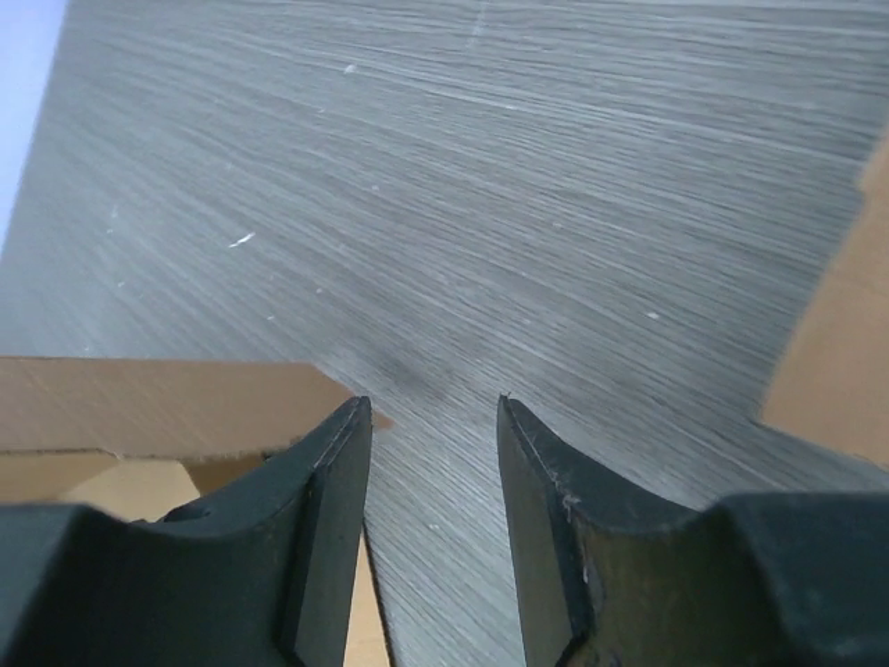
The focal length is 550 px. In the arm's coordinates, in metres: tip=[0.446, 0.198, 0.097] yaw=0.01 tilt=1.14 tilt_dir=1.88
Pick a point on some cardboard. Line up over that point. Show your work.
Cardboard: at (828, 392)
Where the gripper would land: (543, 415)
Error right in the image: about 0.094 m
Error up in the image: about 0.004 m
Image right, in the arm's axes = (cos(yaw), sin(yaw)) = (cos(0.01), sin(0.01)) = (1.000, 0.010)
Image up, in the arm's axes = (-sin(yaw), cos(yaw)) = (-0.010, 1.000)
Move = error right * image right + error up * image up = 0.094 * (1.000, 0.010) + 0.004 * (-0.010, 1.000) = (0.094, 0.005) m
Target = tip + move = (0.446, 0.198) + (0.094, 0.005) = (0.540, 0.203) m
Length of the move = sqrt(0.094^2 + 0.005^2) = 0.094 m
Already lined up (within 0.02 m)? 0.094 >= 0.02, so no
